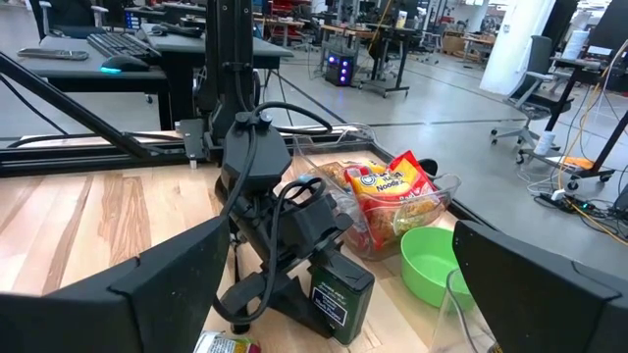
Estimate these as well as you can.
Would the hand remain short of the bowl near x=428, y=258 following a 60 cm forward move along its axis? Answer in JSON. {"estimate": false}
With depth held fixed, what translation aligns the gripper with the bowl near x=428, y=258? In centimeters, please. Answer in JSON. Count right and up as positive. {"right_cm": 15.0, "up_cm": -21.0}
